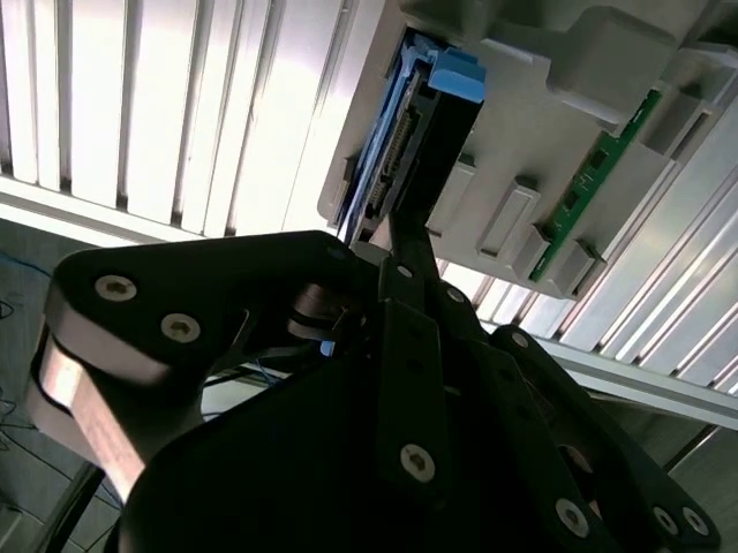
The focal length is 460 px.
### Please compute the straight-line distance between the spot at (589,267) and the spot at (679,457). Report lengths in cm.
~159.4 cm

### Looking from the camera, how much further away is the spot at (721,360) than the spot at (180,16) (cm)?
~12.3 cm

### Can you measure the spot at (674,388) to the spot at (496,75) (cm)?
~33.2 cm

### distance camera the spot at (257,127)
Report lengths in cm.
~29.9 cm

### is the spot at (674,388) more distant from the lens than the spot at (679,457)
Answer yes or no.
no

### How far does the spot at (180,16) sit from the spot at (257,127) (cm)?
~7.5 cm

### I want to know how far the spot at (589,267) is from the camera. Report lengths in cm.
~31.5 cm

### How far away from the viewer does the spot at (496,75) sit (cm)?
~27.1 cm

